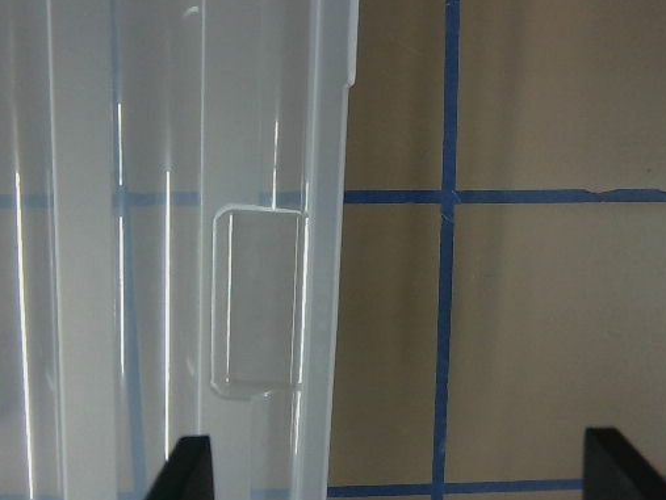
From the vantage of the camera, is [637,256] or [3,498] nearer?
[637,256]

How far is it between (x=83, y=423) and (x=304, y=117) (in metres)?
0.293

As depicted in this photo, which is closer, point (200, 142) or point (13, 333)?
point (200, 142)

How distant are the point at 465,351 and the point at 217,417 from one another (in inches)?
7.93

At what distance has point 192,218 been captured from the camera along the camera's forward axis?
45.0 centimetres

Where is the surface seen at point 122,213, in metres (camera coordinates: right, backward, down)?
(-0.153, -0.448, -0.027)

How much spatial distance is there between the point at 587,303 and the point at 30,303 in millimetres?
422

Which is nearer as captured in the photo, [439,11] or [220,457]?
[439,11]

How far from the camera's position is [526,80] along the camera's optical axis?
43.0 centimetres

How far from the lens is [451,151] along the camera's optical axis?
44.1 centimetres

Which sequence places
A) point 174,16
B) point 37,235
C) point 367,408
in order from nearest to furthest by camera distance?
1. point 174,16
2. point 37,235
3. point 367,408

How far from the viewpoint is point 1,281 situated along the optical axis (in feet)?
1.502

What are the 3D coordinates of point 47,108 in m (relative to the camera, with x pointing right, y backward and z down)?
(-0.200, -0.429, -0.099)

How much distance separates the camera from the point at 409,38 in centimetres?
42.2

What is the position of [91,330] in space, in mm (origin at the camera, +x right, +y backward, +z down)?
(-182, -469, 60)

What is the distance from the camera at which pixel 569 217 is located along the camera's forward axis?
0.454 metres

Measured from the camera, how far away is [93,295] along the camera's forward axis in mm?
463

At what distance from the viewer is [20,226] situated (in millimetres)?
449

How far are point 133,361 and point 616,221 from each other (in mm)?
382

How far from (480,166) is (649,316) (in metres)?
0.183

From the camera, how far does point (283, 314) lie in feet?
1.538

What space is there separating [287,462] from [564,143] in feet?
1.076

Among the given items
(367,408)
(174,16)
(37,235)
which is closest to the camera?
(174,16)
